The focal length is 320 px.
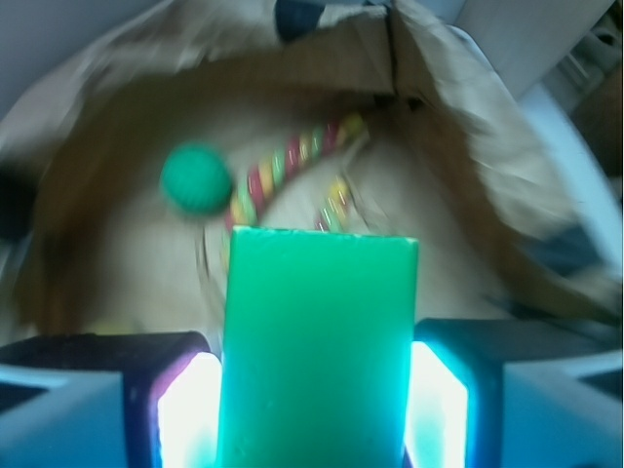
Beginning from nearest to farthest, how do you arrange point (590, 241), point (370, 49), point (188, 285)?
1. point (590, 241)
2. point (370, 49)
3. point (188, 285)

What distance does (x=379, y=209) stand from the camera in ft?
0.694

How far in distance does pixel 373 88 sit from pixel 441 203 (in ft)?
0.294

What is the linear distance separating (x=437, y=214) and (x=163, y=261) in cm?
18.2

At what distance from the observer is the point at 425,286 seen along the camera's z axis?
7.94 inches

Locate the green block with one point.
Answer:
[317, 352]

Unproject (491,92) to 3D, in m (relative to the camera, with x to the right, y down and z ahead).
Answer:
(0.067, -0.051, 0.106)

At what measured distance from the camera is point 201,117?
21.4cm

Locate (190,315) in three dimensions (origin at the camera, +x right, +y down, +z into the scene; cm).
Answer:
(-6.7, 4.8, 20.1)

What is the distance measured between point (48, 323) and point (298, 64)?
22.2cm

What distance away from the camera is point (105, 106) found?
17.0 centimetres

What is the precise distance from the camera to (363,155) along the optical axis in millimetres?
217

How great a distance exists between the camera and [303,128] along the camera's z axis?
0.727ft

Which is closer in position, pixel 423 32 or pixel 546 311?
pixel 423 32

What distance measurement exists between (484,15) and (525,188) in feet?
0.586

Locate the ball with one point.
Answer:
(196, 177)

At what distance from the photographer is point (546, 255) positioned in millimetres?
107

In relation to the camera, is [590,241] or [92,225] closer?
[590,241]

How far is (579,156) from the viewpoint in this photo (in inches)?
8.50
